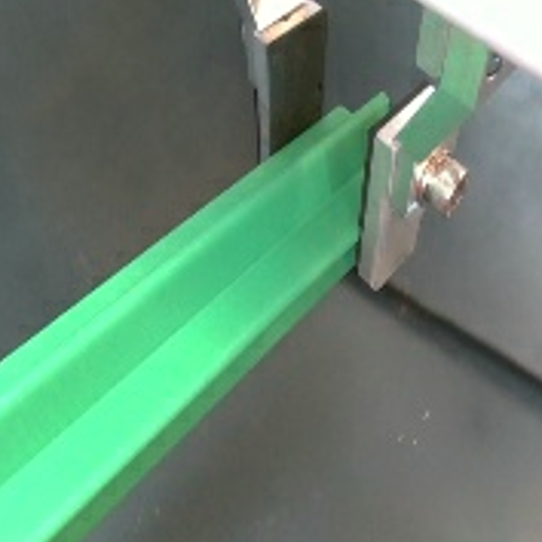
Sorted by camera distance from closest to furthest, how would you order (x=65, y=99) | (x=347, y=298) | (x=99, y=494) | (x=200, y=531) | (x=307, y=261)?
1. (x=99, y=494)
2. (x=307, y=261)
3. (x=200, y=531)
4. (x=65, y=99)
5. (x=347, y=298)

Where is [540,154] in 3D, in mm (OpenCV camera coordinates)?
(137, -45, 236)

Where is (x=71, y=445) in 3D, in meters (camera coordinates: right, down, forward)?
(-0.045, 0.030, 0.110)

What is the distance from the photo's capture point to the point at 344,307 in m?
0.27

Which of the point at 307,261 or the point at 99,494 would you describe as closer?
the point at 99,494

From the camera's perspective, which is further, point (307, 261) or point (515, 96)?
point (515, 96)

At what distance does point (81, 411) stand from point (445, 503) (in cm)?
17.1

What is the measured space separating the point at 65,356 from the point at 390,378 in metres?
0.18

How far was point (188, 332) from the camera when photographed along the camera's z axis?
0.12 m

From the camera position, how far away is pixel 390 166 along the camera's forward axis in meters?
0.12

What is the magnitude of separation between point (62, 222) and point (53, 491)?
14.4 cm

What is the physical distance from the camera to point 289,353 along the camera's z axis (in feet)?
0.84

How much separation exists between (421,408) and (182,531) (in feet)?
0.41

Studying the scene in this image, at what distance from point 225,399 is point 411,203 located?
0.14 metres

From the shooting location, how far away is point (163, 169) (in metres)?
0.26

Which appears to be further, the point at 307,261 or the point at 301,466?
the point at 301,466

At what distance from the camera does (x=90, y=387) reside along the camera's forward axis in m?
0.11

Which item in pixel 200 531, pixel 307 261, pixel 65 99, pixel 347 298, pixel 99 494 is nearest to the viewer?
pixel 99 494

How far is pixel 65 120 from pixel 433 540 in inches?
8.79

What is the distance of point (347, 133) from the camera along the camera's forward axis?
15.0cm

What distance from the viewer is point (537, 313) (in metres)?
0.23

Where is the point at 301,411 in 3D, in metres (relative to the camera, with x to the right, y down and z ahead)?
(0.016, 0.054, 0.240)

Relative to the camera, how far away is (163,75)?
26.5cm
